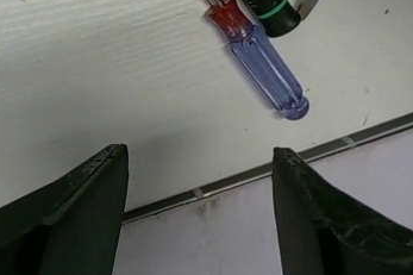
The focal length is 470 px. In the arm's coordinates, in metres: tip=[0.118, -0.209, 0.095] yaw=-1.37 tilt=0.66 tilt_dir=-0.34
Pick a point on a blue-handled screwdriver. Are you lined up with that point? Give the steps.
Blue-handled screwdriver: at (265, 71)
Where the gripper would land if lowered straight down: (140, 86)
Gap right in the picture ≈ 0.059 m
Gap up in the picture ≈ 0.005 m
Picture right, in the arm's axes = (cos(yaw), sin(yaw)) = (cos(-1.37), sin(-1.37)) = (0.199, -0.980)
Picture up, in the arm's axes = (-sin(yaw), cos(yaw)) = (0.980, 0.199)
Move = gap right × picture right + gap up × picture up = 0.059 × (0.199, -0.980) + 0.005 × (0.980, 0.199) = (0.017, -0.057) m
Goal = tip + move = (0.118, -0.209) + (0.017, -0.057) = (0.135, -0.266) m
Distance to move = √(0.017² + (-0.057)²) = 0.059 m
Lined up (within 0.02 m)? 0.059 ≥ 0.02, so no
